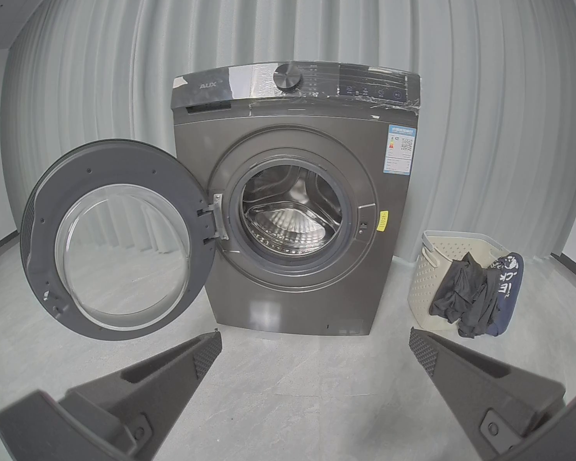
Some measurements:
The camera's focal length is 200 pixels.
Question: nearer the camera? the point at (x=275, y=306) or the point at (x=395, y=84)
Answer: The nearer to the camera, of the point at (x=275, y=306) and the point at (x=395, y=84), is the point at (x=395, y=84).

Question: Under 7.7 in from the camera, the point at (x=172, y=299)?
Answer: No

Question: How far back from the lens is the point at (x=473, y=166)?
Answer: Seen from the camera, the point at (x=473, y=166) lies at a depth of 32.9 in.

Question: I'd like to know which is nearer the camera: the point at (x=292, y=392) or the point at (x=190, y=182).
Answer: Of the point at (x=292, y=392) and the point at (x=190, y=182), nearest the camera position is the point at (x=190, y=182).

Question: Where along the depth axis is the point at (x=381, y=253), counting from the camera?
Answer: The distance between the lens and the point at (x=381, y=253) is 19.9 in.

